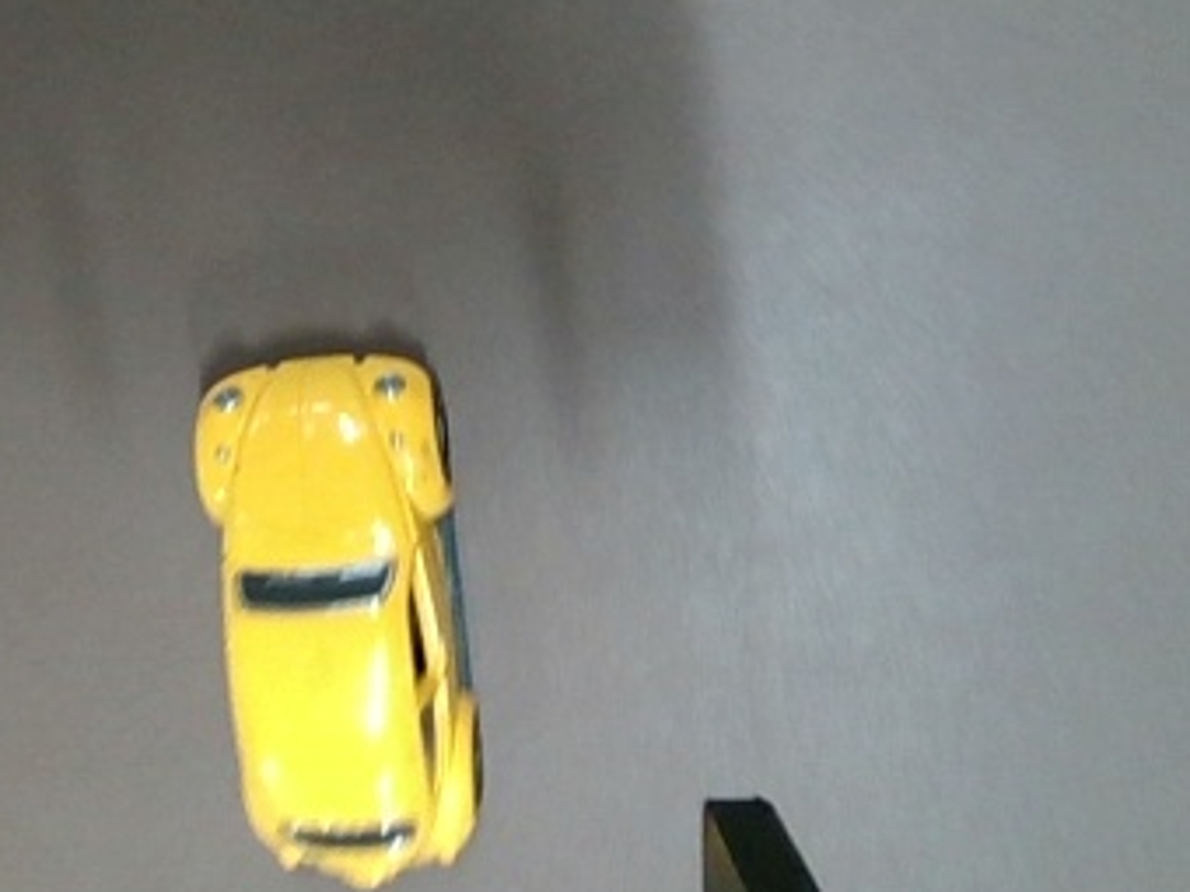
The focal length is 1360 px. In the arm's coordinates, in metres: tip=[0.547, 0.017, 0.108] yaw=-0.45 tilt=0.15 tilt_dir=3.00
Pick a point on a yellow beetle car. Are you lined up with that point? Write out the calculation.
Yellow beetle car: pixel (320, 452)
Where the gripper would land: (411, 607)
Error right in the image ≈ -0.016 m
Error up in the image ≈ 0.027 m
Image right, in the arm's axes = (cos(yaw), sin(yaw)) = (cos(-0.45), sin(-0.45)) = (0.900, -0.435)
Image up, in the arm's axes = (-sin(yaw), cos(yaw)) = (0.435, 0.900)
Move = error right * image right + error up * image up = -0.016 * (0.900, -0.435) + 0.027 * (0.435, 0.900) = (-0.003, 0.031) m
New position = tip + move = (0.547, 0.017) + (-0.003, 0.031) = (0.544, 0.048) m
Distance to move = sqrt((-0.003)^2 + 0.031^2) = 0.031 m
Lined up (within 0.02 m)? 0.031 >= 0.02, so no
